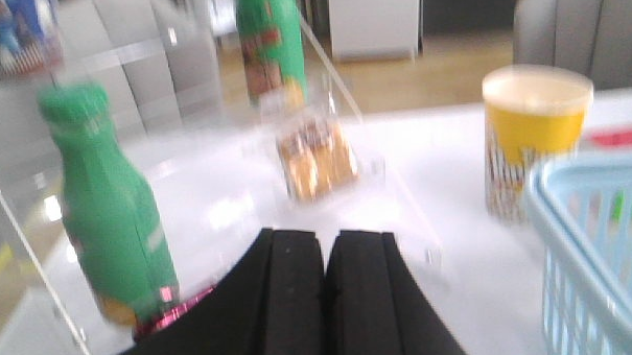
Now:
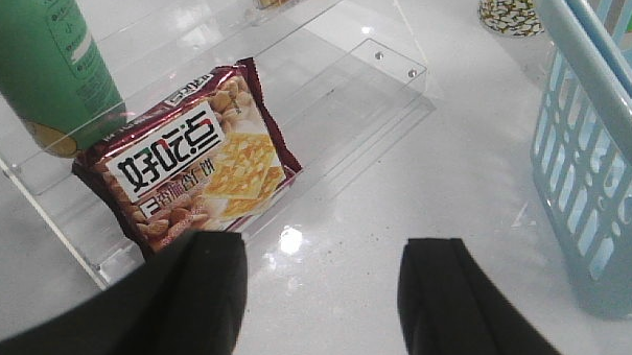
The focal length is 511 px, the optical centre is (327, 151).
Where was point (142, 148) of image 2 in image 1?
hidden
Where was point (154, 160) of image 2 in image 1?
hidden
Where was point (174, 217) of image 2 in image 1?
out of view
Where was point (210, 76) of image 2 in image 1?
hidden
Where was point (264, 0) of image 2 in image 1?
[300, 196]
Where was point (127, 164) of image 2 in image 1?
hidden
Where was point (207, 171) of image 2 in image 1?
hidden
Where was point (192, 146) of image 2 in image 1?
hidden
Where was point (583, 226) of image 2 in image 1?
out of view
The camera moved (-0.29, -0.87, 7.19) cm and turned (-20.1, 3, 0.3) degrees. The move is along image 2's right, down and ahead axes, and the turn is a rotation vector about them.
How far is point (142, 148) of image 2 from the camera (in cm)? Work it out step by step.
Same point in image 1: hidden, so can't triangulate
Depth ≈ 34.1 cm
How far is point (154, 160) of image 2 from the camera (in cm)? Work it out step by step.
Same point in image 1: hidden, so can't triangulate
Depth ≈ 34.7 cm
